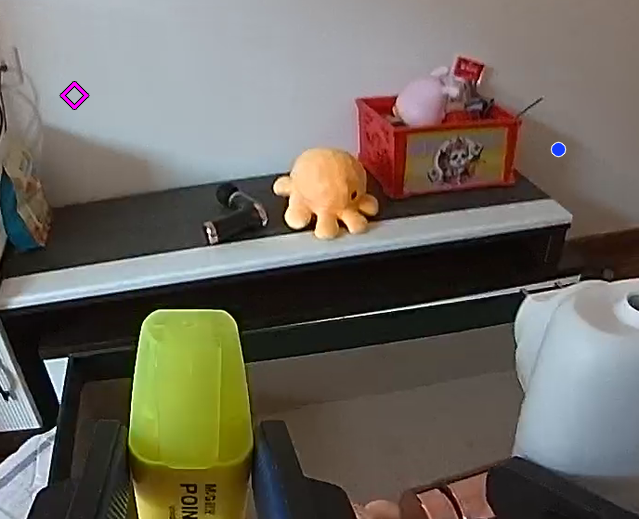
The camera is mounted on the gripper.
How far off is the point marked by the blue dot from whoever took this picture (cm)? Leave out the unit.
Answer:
155.3
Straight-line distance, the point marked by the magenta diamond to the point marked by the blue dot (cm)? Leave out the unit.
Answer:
129.8
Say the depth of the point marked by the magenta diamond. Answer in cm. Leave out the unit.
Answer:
110.3
